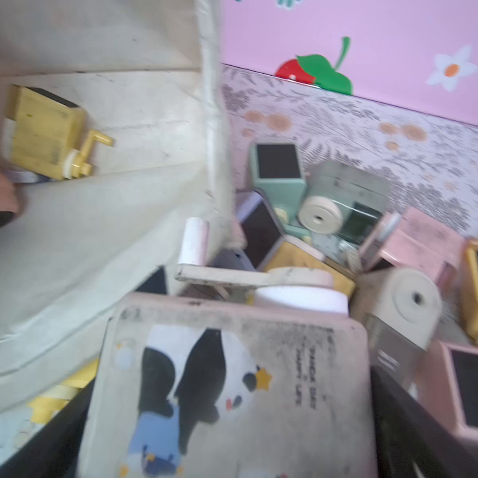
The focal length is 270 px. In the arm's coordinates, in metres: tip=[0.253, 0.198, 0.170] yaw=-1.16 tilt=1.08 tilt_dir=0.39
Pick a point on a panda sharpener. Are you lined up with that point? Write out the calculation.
Panda sharpener: pixel (231, 384)
Where the gripper would land if lowered straight down: (239, 388)
Gap right in the image ≈ -0.004 m
Gap up in the image ≈ -0.004 m
Image right, in the arm's axes = (cos(yaw), sin(yaw)) = (cos(-1.16), sin(-1.16)) = (0.399, -0.917)
Image up, in the arm's axes = (-sin(yaw), cos(yaw)) = (0.917, 0.399)
Move = gap right * image right + gap up * image up = -0.004 * (0.399, -0.917) + (-0.004) * (0.917, 0.399) = (-0.005, 0.002) m
New position = tip + move = (0.253, 0.198) + (-0.005, 0.002) = (0.248, 0.200) m
Length of the move = sqrt((-0.005)^2 + 0.002^2) = 0.005 m
Lined up (within 0.02 m)? 0.005 < 0.02, so yes
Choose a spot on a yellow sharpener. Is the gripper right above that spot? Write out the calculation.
Yellow sharpener: pixel (46, 132)
Where the gripper would land if lowered straight down: (239, 388)
Gap right in the image ≈ -0.211 m
Gap up in the image ≈ 0.241 m
Image right, in the arm's axes = (cos(yaw), sin(yaw)) = (cos(-1.16), sin(-1.16)) = (0.399, -0.917)
Image up, in the arm's axes = (-sin(yaw), cos(yaw)) = (0.917, 0.399)
Move = gap right * image right + gap up * image up = -0.211 * (0.399, -0.917) + 0.241 * (0.917, 0.399) = (0.137, 0.290) m
New position = tip + move = (0.253, 0.198) + (0.137, 0.290) = (0.390, 0.488) m
Length of the move = sqrt(0.137^2 + 0.290^2) = 0.321 m
Lined up (within 0.02 m)? 0.321 >= 0.02, so no
